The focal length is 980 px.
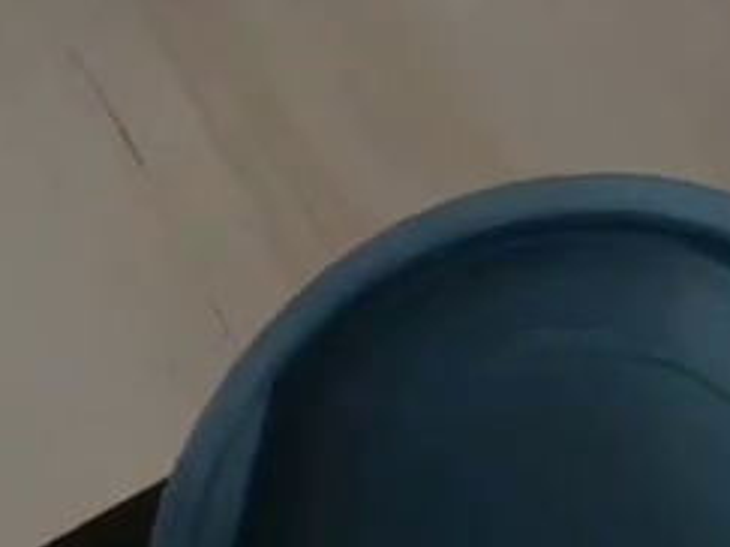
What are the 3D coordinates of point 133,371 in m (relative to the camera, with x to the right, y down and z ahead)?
(-0.041, 0.018, 0.178)

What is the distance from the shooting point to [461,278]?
0.078 metres

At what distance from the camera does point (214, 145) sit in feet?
0.583

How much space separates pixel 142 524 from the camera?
84mm

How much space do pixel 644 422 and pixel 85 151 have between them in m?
0.132

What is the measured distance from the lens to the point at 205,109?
17.9 cm

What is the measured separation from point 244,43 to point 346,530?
118 mm

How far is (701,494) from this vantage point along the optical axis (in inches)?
3.01

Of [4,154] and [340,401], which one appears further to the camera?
[4,154]

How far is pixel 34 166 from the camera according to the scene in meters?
0.185

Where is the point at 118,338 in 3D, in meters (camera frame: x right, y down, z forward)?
(-0.043, 0.012, 0.179)

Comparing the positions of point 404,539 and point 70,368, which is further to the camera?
point 70,368

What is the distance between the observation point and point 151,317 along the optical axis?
0.583ft

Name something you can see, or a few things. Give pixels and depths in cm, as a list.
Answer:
- round grey lid (587, 518): 7.7 cm

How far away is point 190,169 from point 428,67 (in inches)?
1.80

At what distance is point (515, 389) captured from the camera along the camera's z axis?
0.078 metres

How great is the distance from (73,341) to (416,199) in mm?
67
